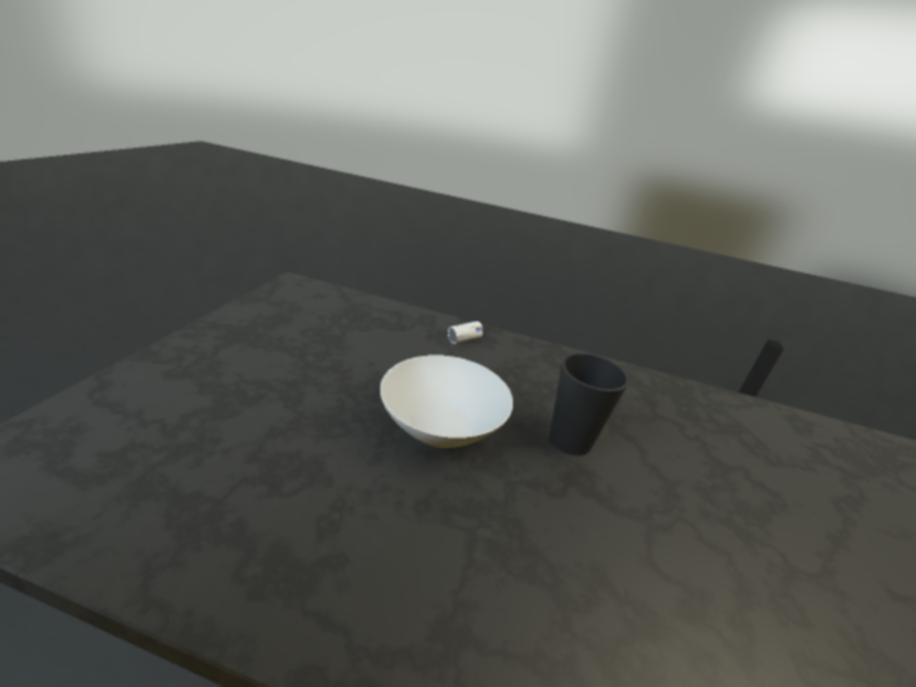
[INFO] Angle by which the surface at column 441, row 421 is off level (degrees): 0
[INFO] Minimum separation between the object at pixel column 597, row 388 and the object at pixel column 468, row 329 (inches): 8.2
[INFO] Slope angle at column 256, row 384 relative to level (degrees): 0
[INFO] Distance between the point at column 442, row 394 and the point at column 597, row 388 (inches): 7.7
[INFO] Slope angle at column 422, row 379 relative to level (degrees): 52
